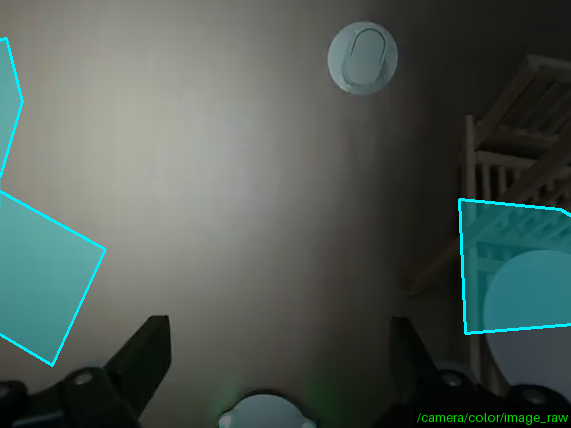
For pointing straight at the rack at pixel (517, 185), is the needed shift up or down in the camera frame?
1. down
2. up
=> 2. up
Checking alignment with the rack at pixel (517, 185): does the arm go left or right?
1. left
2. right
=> 2. right
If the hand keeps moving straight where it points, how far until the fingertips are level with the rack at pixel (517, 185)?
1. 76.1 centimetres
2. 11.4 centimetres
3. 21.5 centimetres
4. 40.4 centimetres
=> 3. 21.5 centimetres
